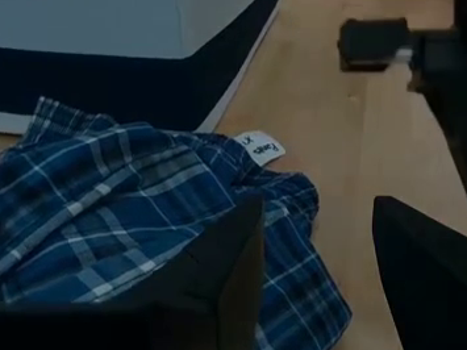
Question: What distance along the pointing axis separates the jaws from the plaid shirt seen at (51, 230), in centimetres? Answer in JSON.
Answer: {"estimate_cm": 4.2}

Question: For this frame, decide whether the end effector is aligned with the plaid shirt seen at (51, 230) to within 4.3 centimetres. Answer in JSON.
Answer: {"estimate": false}

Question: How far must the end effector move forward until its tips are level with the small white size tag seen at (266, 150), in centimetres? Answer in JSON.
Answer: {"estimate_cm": 21.9}

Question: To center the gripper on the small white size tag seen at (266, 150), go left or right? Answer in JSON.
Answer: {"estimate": "left"}

